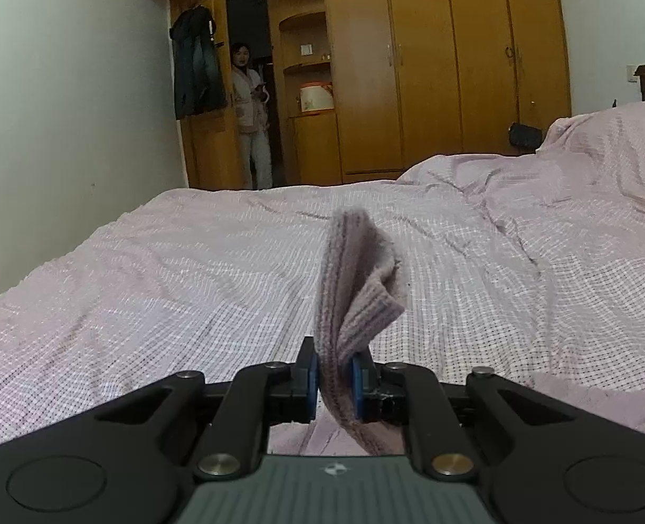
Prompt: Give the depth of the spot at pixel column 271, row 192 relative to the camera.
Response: 1.36 m or so.

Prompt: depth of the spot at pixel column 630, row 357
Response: I'd estimate 0.31 m.

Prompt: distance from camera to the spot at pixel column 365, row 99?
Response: It's 2.60 m away.

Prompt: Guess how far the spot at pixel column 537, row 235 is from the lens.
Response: Maybe 0.68 m.

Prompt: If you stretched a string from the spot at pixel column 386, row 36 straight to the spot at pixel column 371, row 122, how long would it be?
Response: Straight line: 0.65 m.

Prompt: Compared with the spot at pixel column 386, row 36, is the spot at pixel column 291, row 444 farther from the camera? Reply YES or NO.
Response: NO

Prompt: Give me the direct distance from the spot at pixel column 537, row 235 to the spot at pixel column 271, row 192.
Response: That's roughly 0.92 m.

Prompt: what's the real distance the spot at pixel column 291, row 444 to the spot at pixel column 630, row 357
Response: It's about 0.35 m.

